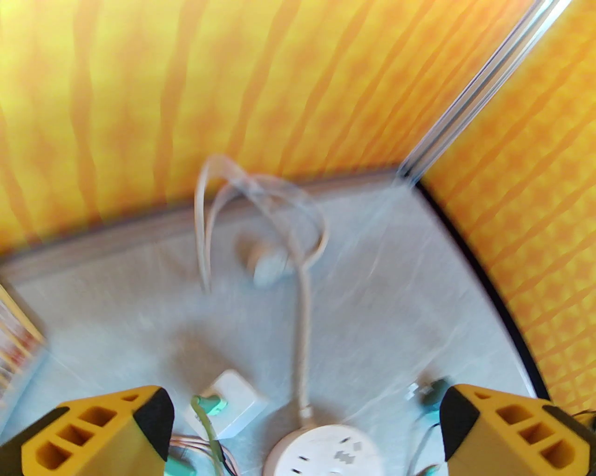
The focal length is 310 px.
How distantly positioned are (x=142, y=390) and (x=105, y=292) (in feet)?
0.644

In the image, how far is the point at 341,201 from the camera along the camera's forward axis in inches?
16.50

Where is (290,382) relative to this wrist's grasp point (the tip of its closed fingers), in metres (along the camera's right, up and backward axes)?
(-0.002, -0.073, -0.171)

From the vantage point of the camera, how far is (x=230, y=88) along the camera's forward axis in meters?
0.233

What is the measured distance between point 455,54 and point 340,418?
0.471 meters

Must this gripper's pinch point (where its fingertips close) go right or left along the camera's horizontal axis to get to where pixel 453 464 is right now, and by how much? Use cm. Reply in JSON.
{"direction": "right", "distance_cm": 5.4}

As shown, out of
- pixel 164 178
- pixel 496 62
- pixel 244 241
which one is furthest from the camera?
pixel 496 62

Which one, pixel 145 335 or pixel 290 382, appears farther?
pixel 290 382

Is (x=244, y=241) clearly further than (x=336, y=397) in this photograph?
Yes

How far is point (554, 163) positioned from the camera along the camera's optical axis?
356mm

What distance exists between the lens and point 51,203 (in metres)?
0.208

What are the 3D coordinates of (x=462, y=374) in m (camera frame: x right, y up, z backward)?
(0.217, -0.165, -0.345)

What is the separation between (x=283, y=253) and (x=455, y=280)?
0.925 ft

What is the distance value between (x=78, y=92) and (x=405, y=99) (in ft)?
1.274

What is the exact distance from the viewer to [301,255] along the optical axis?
344mm

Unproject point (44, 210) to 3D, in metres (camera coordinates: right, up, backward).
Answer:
(-0.231, 0.036, -0.207)

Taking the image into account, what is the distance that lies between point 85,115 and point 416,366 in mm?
407

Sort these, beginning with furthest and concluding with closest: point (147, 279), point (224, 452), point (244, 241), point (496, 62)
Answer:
point (496, 62), point (244, 241), point (147, 279), point (224, 452)

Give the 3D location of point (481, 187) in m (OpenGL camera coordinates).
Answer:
(0.328, 0.113, -0.481)

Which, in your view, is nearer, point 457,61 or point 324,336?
point 324,336

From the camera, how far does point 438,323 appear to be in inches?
14.73

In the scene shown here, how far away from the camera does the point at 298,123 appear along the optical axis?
319mm

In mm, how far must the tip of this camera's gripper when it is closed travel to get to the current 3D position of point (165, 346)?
182

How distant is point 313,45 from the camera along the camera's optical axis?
0.763ft

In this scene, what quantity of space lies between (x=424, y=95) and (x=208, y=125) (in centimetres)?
31.8

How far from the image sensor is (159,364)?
225mm

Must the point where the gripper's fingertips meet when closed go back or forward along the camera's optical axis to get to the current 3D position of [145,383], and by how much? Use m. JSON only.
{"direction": "forward", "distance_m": 0.120}
